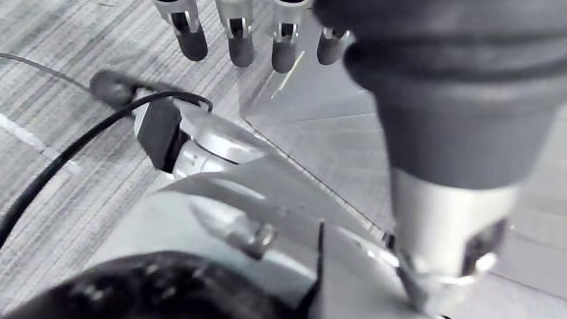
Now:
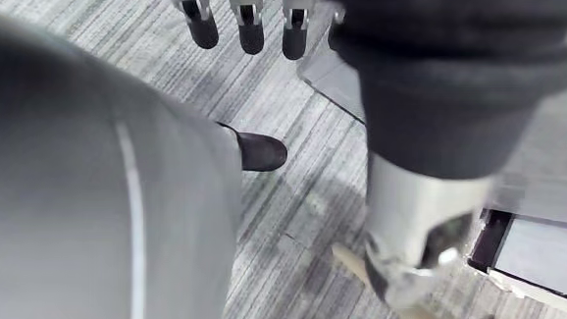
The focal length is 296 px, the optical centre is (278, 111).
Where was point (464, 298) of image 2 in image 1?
hidden
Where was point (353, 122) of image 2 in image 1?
[283, 156]
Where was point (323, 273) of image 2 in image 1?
hidden
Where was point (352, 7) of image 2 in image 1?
on the gripper
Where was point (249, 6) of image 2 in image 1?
moved
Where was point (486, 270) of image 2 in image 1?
hidden
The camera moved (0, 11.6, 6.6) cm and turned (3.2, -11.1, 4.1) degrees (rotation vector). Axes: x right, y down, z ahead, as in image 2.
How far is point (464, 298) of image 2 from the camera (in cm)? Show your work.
Same point in image 1: hidden, so can't triangulate
Depth by eye ≈ 57.8 cm
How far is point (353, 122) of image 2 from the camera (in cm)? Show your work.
Same point in image 1: (283, 156)
Lens distortion: small
Without the rotation = (283, 156) rotated by (-3.2, 11.1, -4.1) degrees = (346, 172)
Parallax in y = 172 − 122 = 50 px
Pixels from centre = 172 − 111 = 61 px
Depth = (focal length × move down − pixels from centre × move ahead) ÷ parallax = (296 × 11.6 − 61 × 6.6) ÷ 50 = (3433.6 − 402.6) ÷ 50 = 3031 ÷ 50 = 60.6 cm
